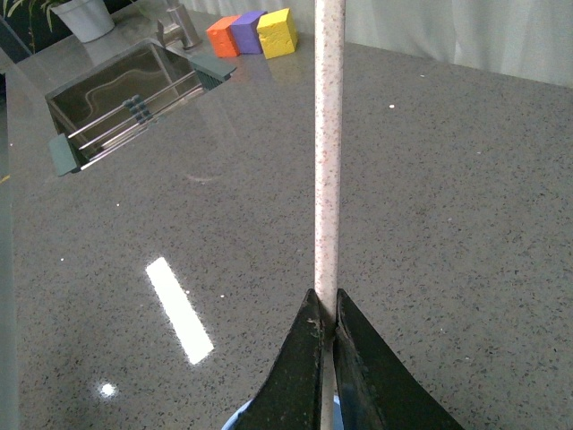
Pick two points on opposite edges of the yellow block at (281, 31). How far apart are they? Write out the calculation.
Actual size ≈ 7.1 cm
Endpoints: (259, 39), (294, 28)
Apparent size = √((294 - 259)² + (39 - 28)²) = 37 px
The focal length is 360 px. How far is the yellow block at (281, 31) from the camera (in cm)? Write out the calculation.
Distance = focal length · actual size / apparent size = 360 · 7.1 / 37 = 69.1 cm
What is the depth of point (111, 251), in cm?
44.9
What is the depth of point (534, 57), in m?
0.414
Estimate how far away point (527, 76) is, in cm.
43.3
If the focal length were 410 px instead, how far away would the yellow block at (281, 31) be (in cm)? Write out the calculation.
Distance = focal length · actual size / apparent size = 410 · 7.1 / 37 = 78.7 cm
